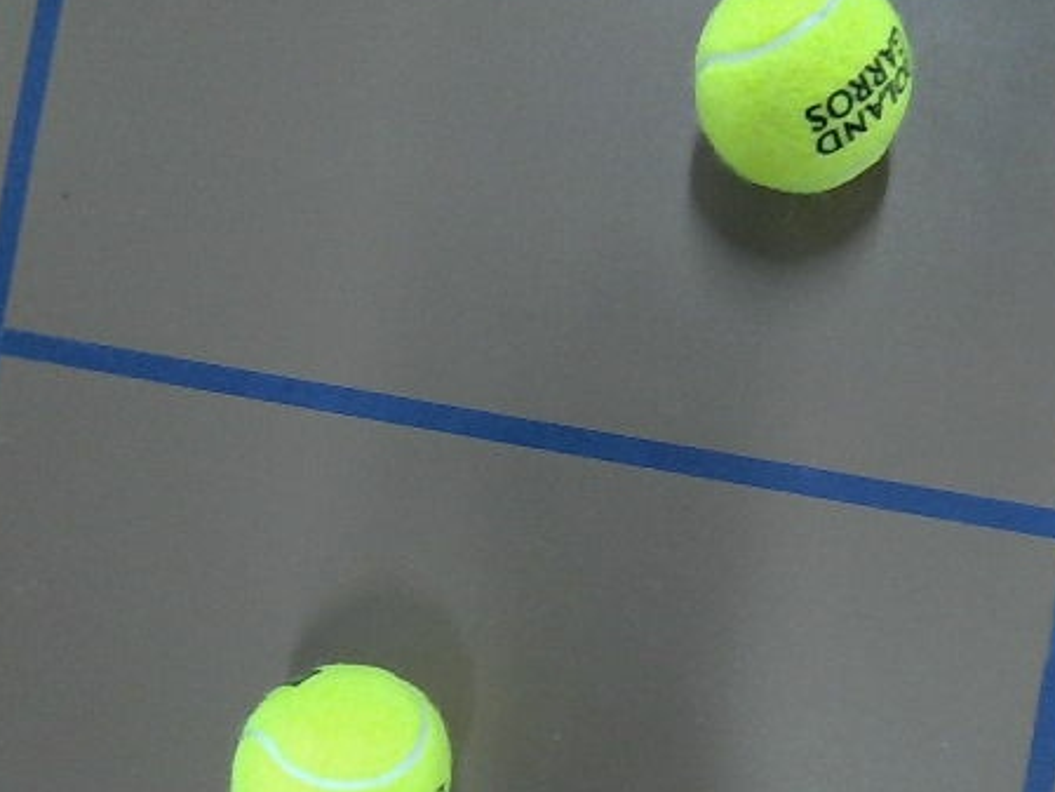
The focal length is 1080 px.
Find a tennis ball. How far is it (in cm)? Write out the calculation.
Location: (344, 755)
Edges: (233, 773), (449, 773)
Apparent size = 449 - 233 = 216 px
Real size: about 6.5 cm
Depth = focal length * real size / apparent size = 1080 * 6.5 / 216 = 32.5 cm
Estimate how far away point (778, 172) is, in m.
0.339
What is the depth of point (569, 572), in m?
0.385
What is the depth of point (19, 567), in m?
0.402
